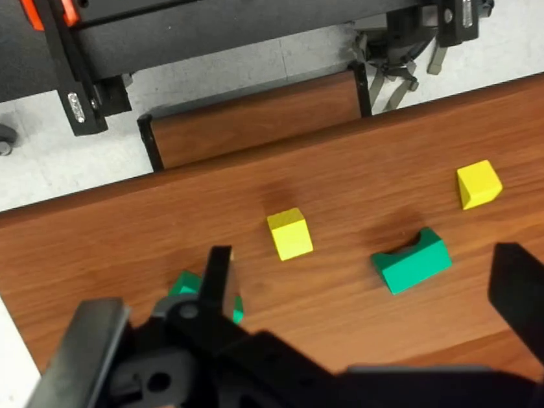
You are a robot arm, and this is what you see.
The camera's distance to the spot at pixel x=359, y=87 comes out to 95 centimeters.
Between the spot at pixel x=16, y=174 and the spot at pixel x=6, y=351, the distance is 47 centimeters.
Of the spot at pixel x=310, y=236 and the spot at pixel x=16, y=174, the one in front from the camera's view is the spot at pixel x=310, y=236.
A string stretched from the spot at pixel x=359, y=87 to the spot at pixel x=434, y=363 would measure 61 centimeters.
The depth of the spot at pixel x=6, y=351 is 122 centimeters.
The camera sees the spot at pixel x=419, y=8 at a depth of 34 centimeters.
